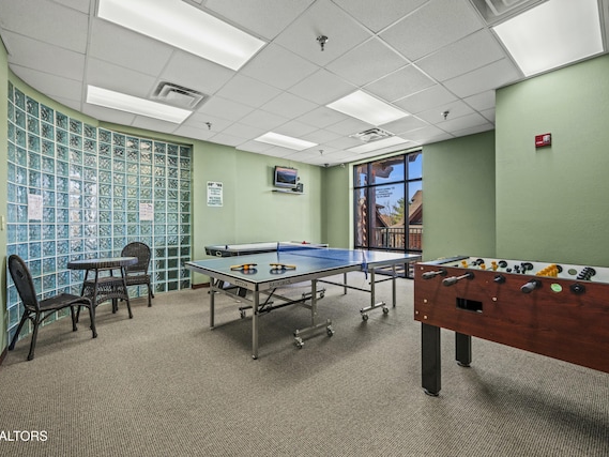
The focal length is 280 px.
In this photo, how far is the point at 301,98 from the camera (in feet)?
11.6

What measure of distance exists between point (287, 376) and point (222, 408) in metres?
0.57

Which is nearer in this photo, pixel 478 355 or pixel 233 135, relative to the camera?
pixel 478 355

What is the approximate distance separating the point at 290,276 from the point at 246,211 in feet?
12.9

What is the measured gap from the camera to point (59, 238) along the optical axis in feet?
11.6

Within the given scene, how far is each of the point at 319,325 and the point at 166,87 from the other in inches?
127

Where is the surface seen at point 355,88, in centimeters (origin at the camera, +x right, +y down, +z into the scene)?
(60, -166, 331)

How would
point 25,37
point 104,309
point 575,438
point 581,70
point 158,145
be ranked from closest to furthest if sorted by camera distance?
point 575,438 < point 25,37 < point 581,70 < point 104,309 < point 158,145

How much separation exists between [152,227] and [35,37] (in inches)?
115

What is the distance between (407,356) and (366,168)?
17.7 ft

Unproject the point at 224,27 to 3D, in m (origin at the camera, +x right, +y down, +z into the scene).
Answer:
(-0.68, -1.68, 2.29)

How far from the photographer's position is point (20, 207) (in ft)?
9.54

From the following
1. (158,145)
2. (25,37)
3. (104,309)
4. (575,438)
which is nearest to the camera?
(575,438)

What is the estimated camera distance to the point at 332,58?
8.88ft

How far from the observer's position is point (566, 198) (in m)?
2.99

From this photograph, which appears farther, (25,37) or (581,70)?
(581,70)

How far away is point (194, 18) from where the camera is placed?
219 cm

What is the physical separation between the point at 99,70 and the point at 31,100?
1123 millimetres

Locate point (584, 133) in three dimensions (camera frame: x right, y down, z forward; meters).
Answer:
(2.78, -0.95, 2.88)

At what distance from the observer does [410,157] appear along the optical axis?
6.29 meters

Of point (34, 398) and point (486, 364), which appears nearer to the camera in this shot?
point (34, 398)

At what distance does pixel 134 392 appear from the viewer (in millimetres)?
1966

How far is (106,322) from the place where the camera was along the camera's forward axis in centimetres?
333
